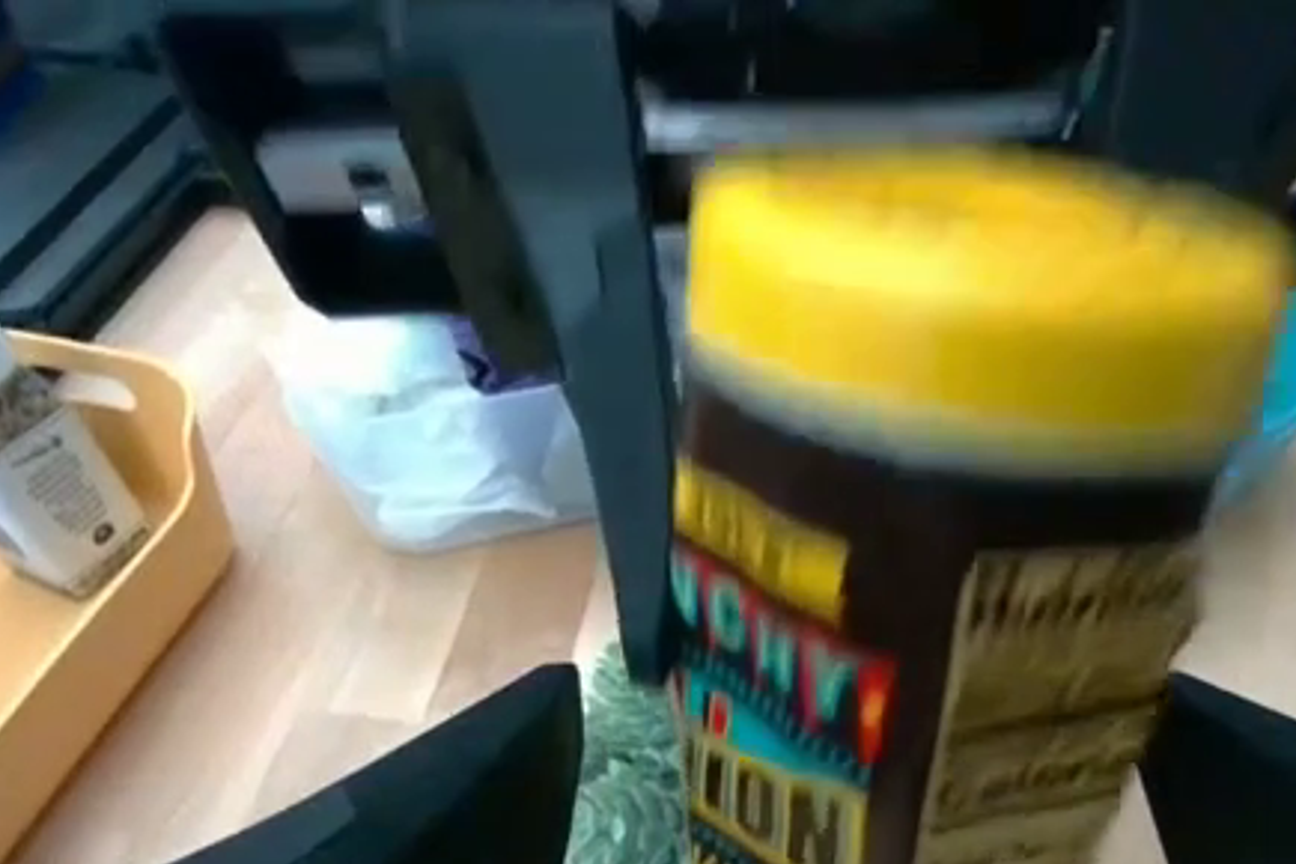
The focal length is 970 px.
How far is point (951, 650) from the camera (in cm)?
6.7
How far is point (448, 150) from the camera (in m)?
0.120
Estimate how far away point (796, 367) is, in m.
0.063
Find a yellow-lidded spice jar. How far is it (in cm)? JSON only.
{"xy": [987, 314], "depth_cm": 5.7}
